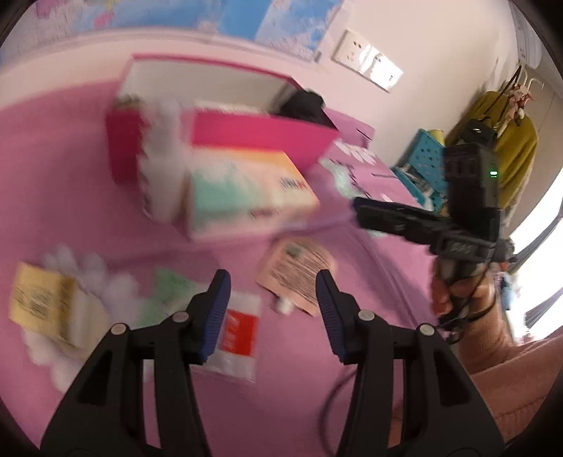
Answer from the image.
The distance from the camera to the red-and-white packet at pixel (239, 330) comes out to 160 millimeters.
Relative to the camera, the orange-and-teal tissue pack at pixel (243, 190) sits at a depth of 185 millimeters.
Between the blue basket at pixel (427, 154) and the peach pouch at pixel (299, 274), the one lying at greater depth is the blue basket.
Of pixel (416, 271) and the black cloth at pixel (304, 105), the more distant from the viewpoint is pixel (416, 271).
